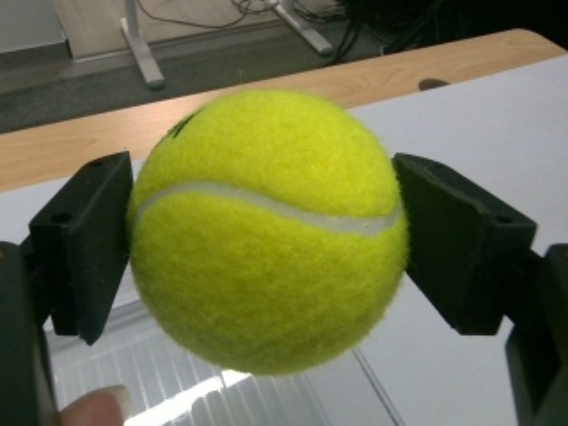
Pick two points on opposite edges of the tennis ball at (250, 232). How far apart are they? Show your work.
Physical size ~ 6.5 cm
Endpoints: (128, 232), (405, 232)
Size in pixels = 405 - 128 = 277 px
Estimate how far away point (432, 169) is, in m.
0.10
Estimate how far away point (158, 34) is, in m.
1.75
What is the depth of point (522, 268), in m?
0.08
